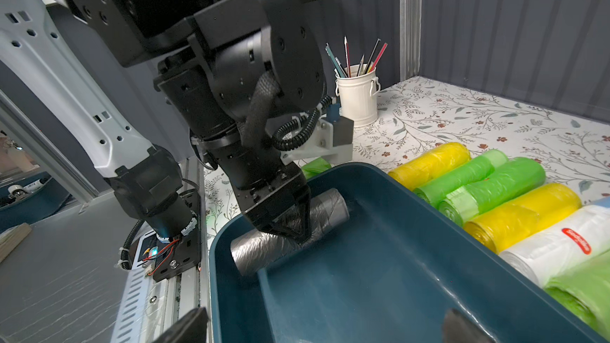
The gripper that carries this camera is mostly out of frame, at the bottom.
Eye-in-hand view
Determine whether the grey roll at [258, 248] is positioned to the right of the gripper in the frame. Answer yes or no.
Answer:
No.
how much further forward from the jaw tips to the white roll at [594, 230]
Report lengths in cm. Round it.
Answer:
14 cm along the approach axis.
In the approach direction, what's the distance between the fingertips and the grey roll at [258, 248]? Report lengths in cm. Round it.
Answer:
The grey roll at [258, 248]: 15 cm.
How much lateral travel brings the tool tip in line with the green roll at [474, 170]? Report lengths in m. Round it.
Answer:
Should be 0.21 m to the right.
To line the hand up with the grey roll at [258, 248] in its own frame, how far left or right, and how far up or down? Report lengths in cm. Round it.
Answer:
To center the grey roll at [258, 248] on the tool axis, the gripper moves 8 cm to the left and 9 cm down.
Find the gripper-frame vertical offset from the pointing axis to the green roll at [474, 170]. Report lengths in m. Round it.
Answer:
Go 0.05 m down.
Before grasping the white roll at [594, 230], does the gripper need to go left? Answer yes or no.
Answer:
No.
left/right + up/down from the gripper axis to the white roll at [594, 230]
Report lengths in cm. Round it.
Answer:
Shift 27 cm to the right and 6 cm down.
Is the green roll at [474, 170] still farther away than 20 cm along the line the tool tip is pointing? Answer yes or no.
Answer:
Yes.
